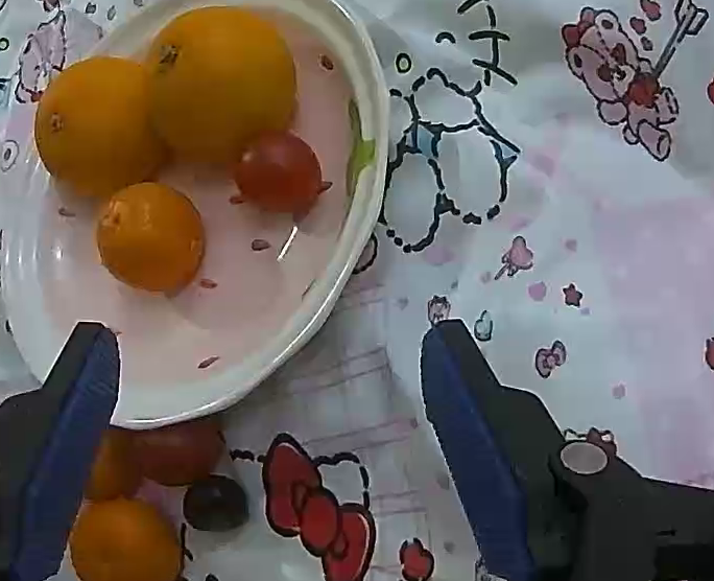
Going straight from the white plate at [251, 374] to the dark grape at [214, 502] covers 2.2 inches.
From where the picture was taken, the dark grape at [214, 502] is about 8.7 inches away.
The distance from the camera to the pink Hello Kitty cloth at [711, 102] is 6.9 inches.
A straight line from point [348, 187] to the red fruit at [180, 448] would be 4.3 inches long.
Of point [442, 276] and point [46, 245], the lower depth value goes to point [442, 276].
